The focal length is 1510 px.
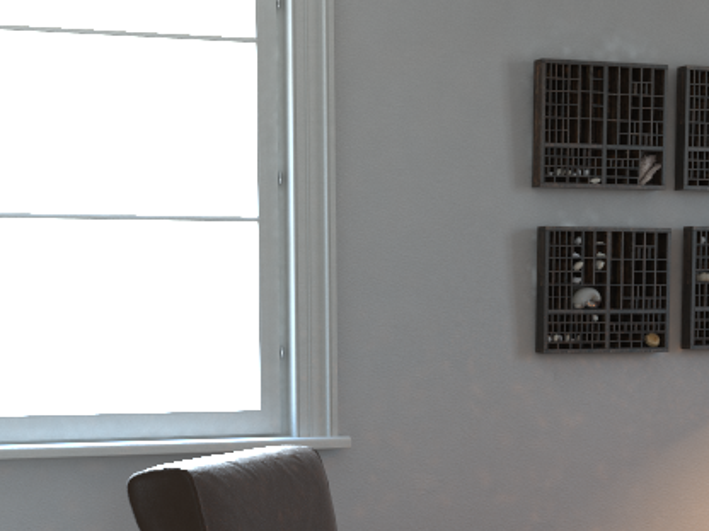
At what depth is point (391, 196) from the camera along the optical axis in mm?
4853

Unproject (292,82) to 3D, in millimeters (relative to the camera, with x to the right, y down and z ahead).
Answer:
(-196, -567, 4735)

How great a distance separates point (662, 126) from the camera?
16.9 ft

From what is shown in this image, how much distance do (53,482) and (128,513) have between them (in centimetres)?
25

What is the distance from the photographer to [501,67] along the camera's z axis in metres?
5.02

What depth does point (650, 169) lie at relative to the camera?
204 inches

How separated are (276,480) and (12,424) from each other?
1107 millimetres

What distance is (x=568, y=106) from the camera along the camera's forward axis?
5.02 m

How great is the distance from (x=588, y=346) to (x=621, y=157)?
0.64 m

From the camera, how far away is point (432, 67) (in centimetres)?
493

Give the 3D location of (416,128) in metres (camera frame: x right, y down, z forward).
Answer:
(0.20, -0.44, 4.89)

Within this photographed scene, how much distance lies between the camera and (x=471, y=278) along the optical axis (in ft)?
16.2

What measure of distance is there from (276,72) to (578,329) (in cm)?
130

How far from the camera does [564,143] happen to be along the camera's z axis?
5.01 metres

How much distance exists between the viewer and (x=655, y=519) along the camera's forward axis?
5.14 metres

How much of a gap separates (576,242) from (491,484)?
2.75 ft

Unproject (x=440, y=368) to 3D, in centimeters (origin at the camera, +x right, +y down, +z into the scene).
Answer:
(28, 33, 488)

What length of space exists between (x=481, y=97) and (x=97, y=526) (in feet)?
6.07
